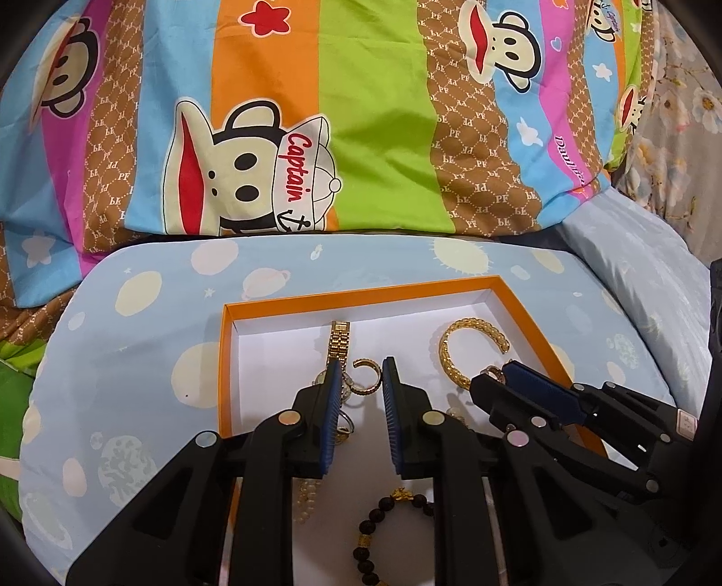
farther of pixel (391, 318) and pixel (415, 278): Pixel (415, 278).
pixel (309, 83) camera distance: 10.1 inches.
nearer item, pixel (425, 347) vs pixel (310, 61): Pixel (425, 347).
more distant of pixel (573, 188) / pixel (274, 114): Pixel (573, 188).
